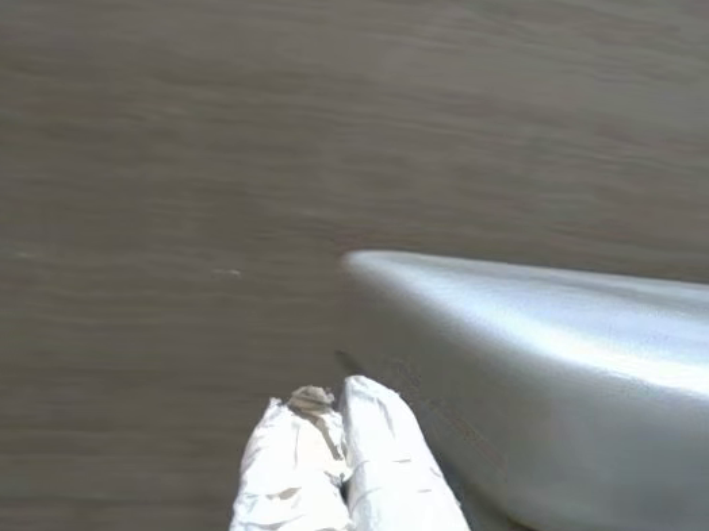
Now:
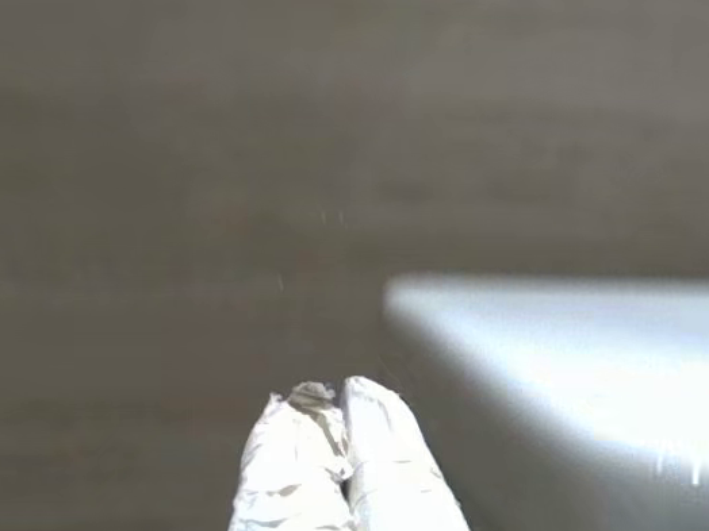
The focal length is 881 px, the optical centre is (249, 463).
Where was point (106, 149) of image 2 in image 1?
[73, 104]
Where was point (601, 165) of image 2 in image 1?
[566, 165]
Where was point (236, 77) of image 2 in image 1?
[211, 43]
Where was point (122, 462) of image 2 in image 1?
[67, 430]
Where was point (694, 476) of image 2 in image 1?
[665, 405]
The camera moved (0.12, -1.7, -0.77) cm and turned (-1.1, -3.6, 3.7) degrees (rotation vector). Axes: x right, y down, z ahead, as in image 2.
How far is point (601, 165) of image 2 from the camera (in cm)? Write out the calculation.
Match in image 1: (566, 165)
Lens distortion: small
With the camera's turn undone = (566, 165) rotated by (1.1, 3.6, -3.7) degrees = (611, 116)
Shift in y = 116 - 165 = -49 px
Pixels from centre = 116 - 463 = -347 px
Depth = (focal length × move down - pixels from centre × move ahead) / shift = (881 × (-1.7) - (-347) × (-0.77)) / (-49) = (-1497.7 - 267.19) / (-49) = -1764.89 / (-49) = 36.0 cm
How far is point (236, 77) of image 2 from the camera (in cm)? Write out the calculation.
Match in image 1: (211, 43)
Lens distortion: small
With the camera's turn undone = (211, 43) rotated by (1.1, 3.6, -3.7) degrees = (238, 24)
Shift in y = 24 - 77 = -53 px
Pixels from centre = 24 - 463 = -439 px
Depth = (focal length × move down - pixels from centre × move ahead) / shift = (881 × (-1.7) - (-439) × (-0.77)) / (-53) = (-1497.7 - 338.03) / (-53) = -1835.73 / (-53) = 34.6 cm
